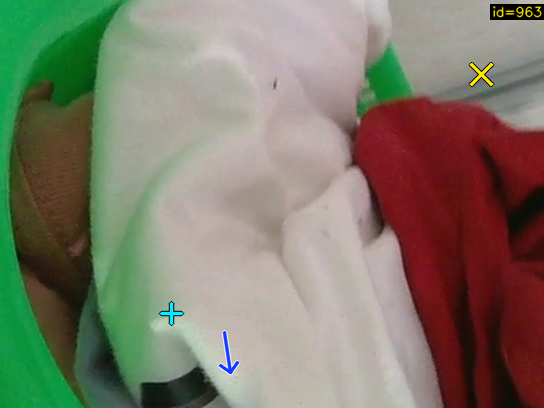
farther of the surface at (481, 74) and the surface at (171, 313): surface at (481, 74)
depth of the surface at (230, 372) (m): 0.110
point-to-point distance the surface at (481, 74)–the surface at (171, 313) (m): 0.511
